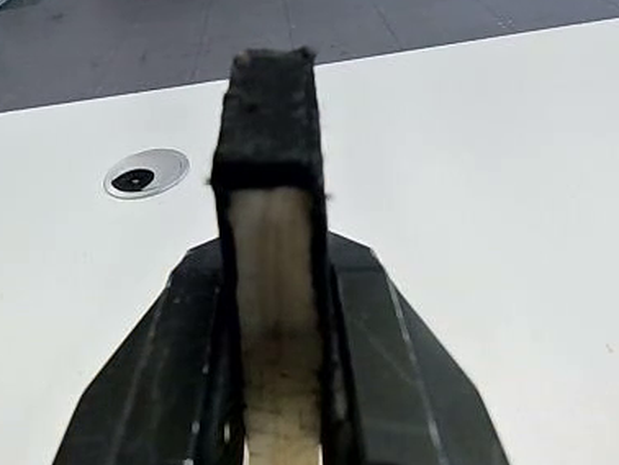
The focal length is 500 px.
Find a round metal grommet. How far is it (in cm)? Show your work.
Location: (148, 172)
Endpoints: (105, 187), (188, 160)
Size in pixels = √((188 - 105)² + (187 - 160)²) = 87 px
Actual size ≈ 5.8 cm
Depth = focal length × actual size / size in pixels = 500 × 5.8 / 87 = 33.3 cm
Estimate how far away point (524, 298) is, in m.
0.220
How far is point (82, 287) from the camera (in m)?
0.266
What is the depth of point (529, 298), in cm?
22.0
